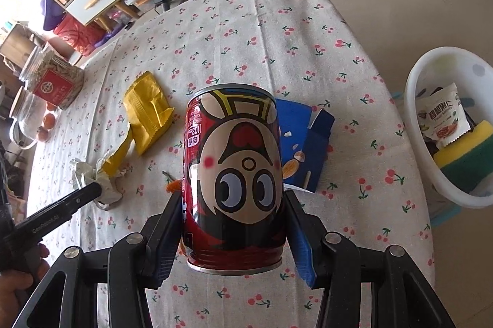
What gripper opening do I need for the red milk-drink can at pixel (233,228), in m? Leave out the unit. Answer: 0.046
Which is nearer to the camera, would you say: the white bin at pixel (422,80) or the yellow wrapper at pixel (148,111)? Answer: white bin
